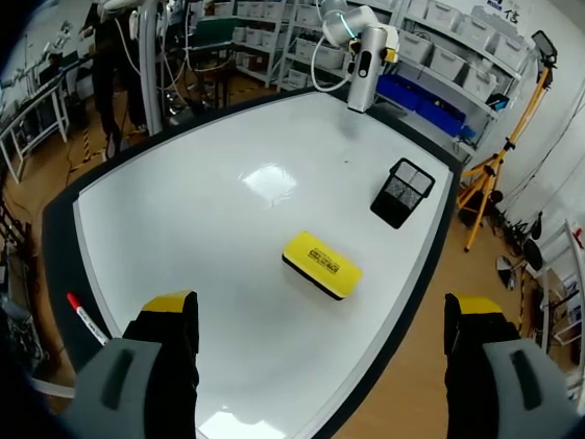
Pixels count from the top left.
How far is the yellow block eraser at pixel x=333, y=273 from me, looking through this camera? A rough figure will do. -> 28 cm
